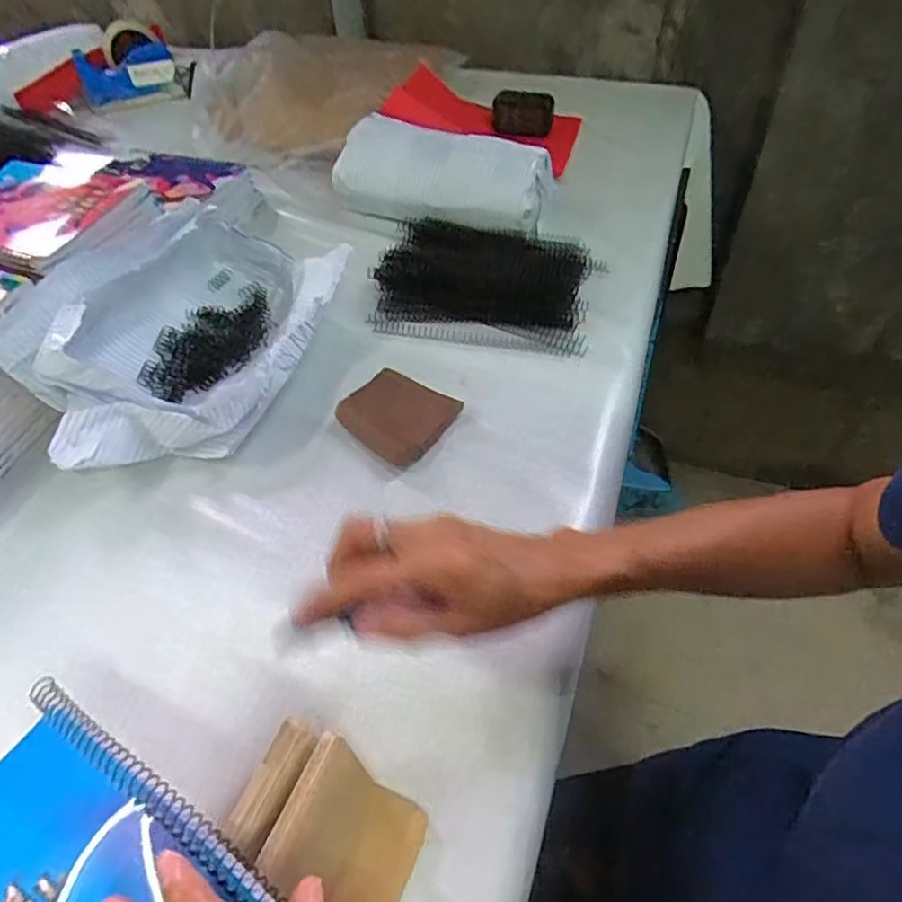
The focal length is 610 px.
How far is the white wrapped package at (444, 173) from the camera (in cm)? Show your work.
Edge pixels: (337, 157), (549, 198)
Actual size ≈ 25.7 cm
Size in pixels = √((549 - 337)² + (198 - 157)²) = 216 px
Depth = focal length × actual size / size in pixels = 610 × 25.7 / 216 = 72.6 cm
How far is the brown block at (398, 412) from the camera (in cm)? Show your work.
Edge pixels: (361, 386), (431, 448)
Actual size ≈ 8.4 cm
Size in pixels = √((431 - 361)² + (448 - 386)²) = 94 px
Depth = focal length × actual size / size in pixels = 610 × 8.4 / 94 = 54.5 cm
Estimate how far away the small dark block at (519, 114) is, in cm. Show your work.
Edge pixels: (491, 114), (554, 114)
Actual size ≈ 9.6 cm
Size in pixels = 554 - 491 = 63 px
Depth = focal length × actual size / size in pixels = 610 × 9.6 / 63 = 93.0 cm
